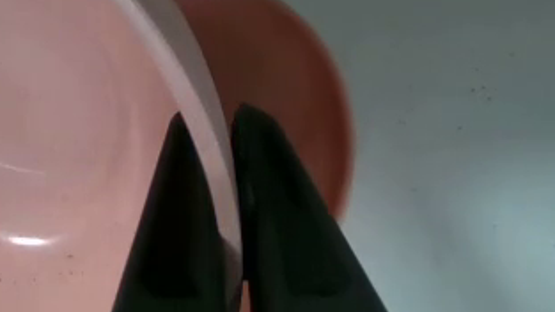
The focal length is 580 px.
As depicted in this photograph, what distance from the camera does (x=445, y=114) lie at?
6.57 inches

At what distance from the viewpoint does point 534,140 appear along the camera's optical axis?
159 millimetres

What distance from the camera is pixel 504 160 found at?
0.517ft

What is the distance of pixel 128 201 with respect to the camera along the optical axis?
0.149 m

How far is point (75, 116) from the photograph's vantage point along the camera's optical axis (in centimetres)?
14.9

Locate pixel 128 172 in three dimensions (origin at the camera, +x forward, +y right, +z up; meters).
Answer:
(0.148, -0.040, -0.005)

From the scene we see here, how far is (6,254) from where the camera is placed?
0.527ft

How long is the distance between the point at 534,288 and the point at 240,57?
0.100 metres

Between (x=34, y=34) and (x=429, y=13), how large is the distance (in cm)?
11.7

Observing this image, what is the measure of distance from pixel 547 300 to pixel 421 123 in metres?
0.053

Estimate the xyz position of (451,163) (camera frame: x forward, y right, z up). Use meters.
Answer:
(0.160, 0.044, -0.002)

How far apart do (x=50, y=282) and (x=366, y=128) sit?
0.326ft

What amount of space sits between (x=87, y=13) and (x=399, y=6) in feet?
0.327

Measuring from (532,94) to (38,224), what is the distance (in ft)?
0.464

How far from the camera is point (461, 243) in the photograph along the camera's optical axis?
0.492 ft

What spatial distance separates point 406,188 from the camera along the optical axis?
0.159 m

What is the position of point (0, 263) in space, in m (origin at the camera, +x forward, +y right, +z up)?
(0.160, -0.081, -0.032)

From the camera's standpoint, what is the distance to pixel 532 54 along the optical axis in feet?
0.560
